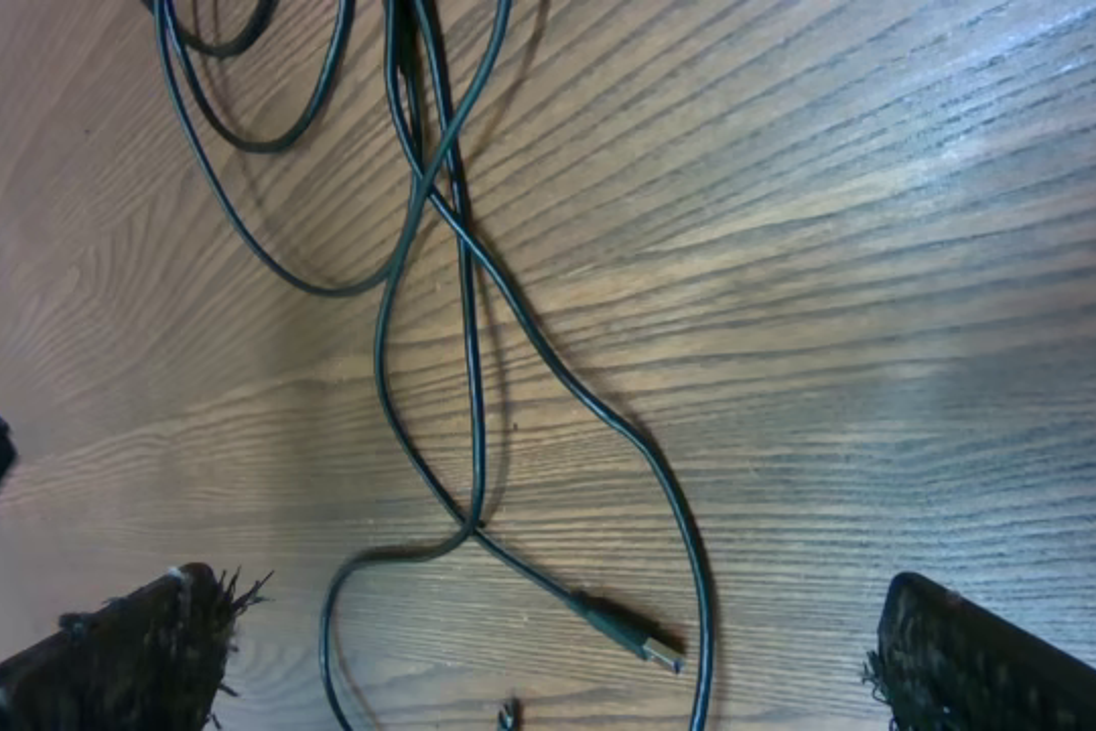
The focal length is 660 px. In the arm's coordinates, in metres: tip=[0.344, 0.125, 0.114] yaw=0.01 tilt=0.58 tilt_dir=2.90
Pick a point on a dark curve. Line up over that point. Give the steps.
Dark curve: at (400, 41)
Spot straight below the gripper: (789, 378)
Offset right in the picture ≈ -0.152 m
Offset up in the picture ≈ 0.105 m
Picture right, in the arm's axes = (cos(yaw), sin(yaw)) = (cos(0.01), sin(0.01)) = (1.000, 0.010)
Picture up, in the arm's axes = (-sin(yaw), cos(yaw)) = (-0.010, 1.000)
Move = offset right * picture right + offset up * picture up = -0.152 * (1.000, 0.010) + 0.105 * (-0.010, 1.000) = (-0.153, 0.103) m
New position = tip + move = (0.344, 0.125) + (-0.153, 0.103) = (0.191, 0.228) m
Distance to move = sqrt((-0.153)^2 + 0.103^2) = 0.184 m
Already lined up (within 0.02 m)? 0.184 >= 0.02, so no
